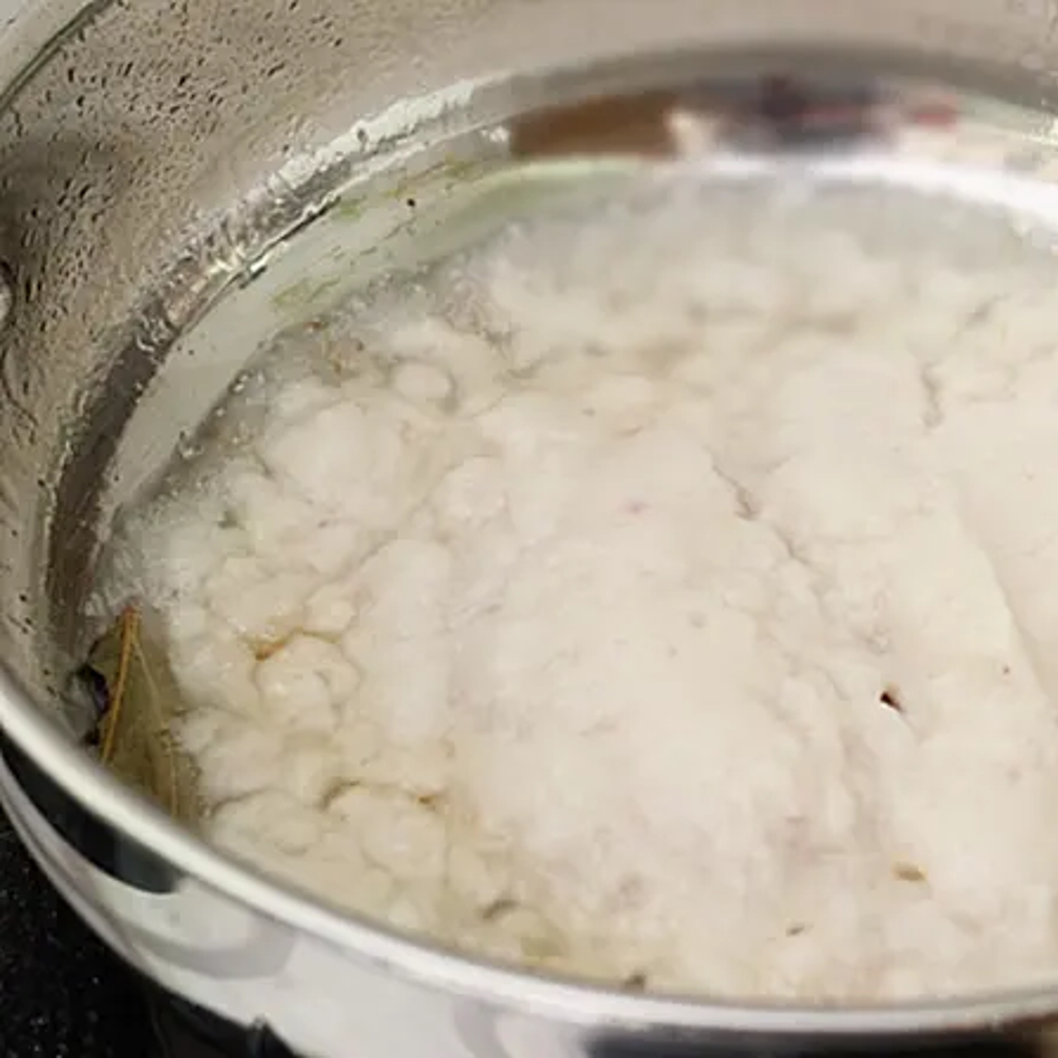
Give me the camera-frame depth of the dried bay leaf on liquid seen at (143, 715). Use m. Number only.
0.450
